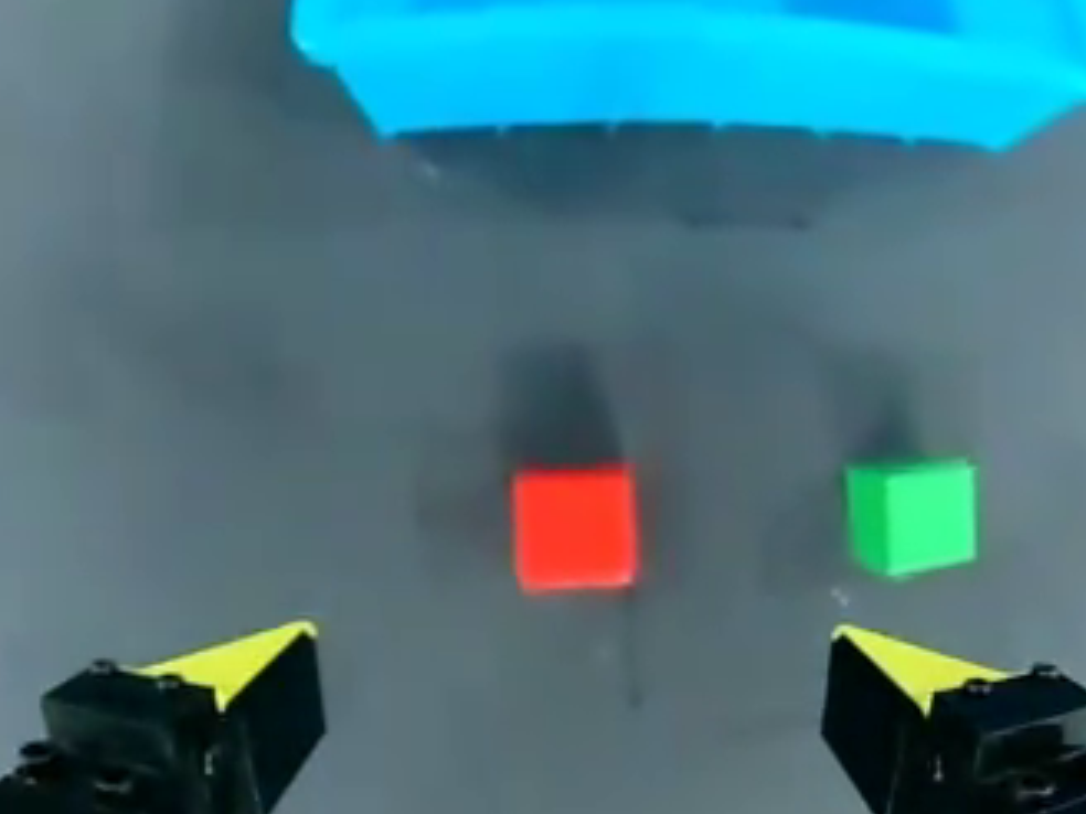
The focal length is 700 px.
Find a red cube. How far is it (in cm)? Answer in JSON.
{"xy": [577, 514], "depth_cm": 17.7}
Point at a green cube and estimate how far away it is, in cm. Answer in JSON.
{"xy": [908, 511], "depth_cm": 17.9}
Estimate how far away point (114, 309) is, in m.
0.204
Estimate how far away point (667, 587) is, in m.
0.205
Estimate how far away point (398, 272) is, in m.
0.207
